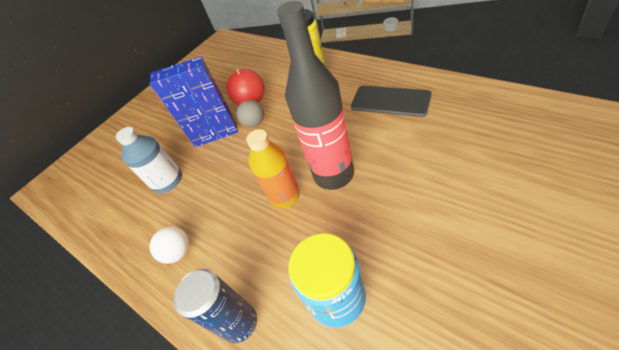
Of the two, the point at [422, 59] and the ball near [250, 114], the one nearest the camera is the ball near [250, 114].
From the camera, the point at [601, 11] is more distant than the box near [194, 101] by 123 cm.
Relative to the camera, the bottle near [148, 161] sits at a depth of 60 cm.
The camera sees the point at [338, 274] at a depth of 37 cm.
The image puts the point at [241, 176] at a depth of 65 cm.
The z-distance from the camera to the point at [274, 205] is 59 cm.
